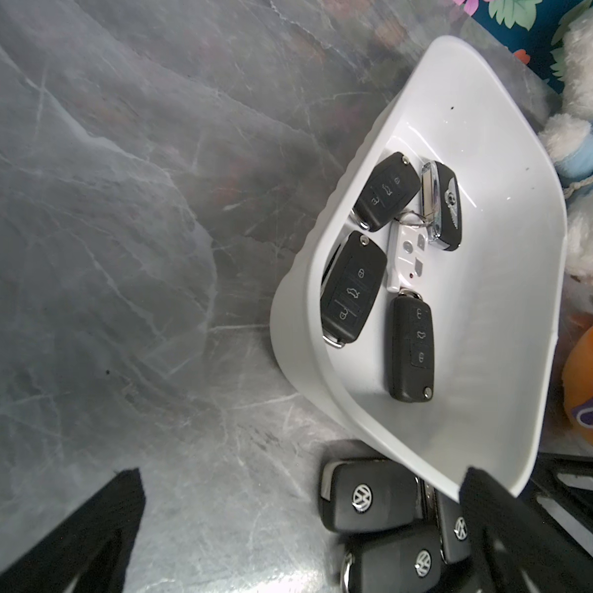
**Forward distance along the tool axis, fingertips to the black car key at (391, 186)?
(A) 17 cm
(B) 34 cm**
A

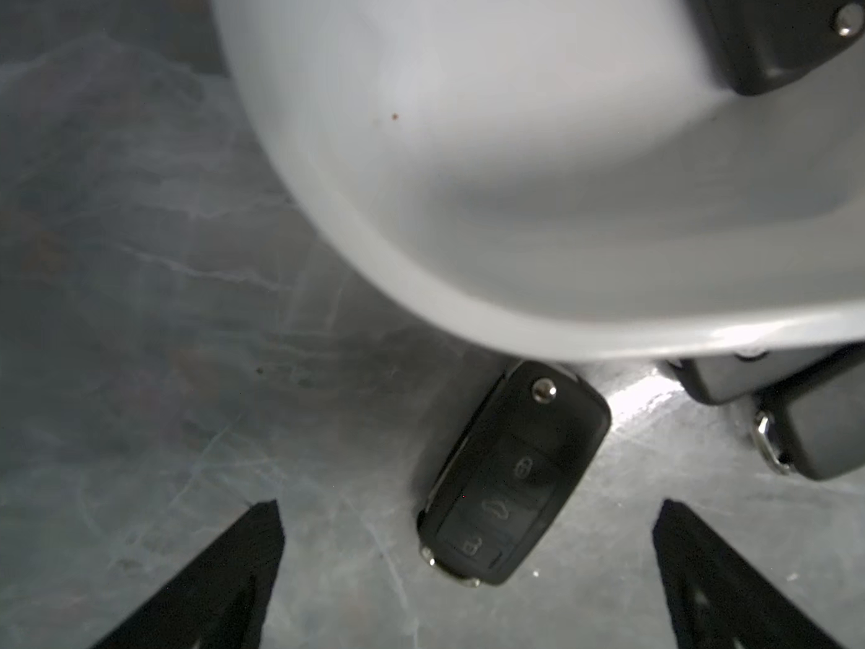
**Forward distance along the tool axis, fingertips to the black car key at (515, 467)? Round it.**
2 cm.

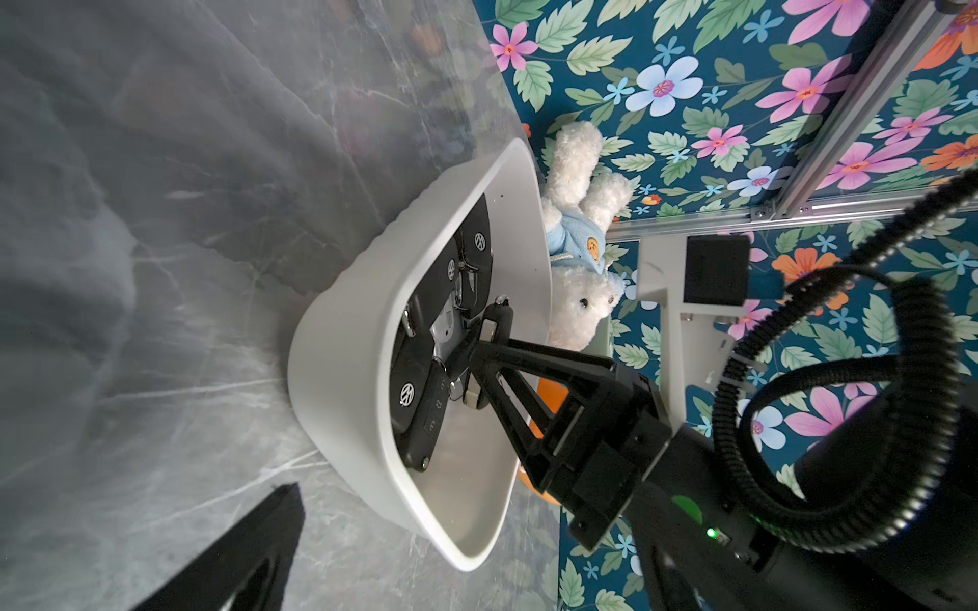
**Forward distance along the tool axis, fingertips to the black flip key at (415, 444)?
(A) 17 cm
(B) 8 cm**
B

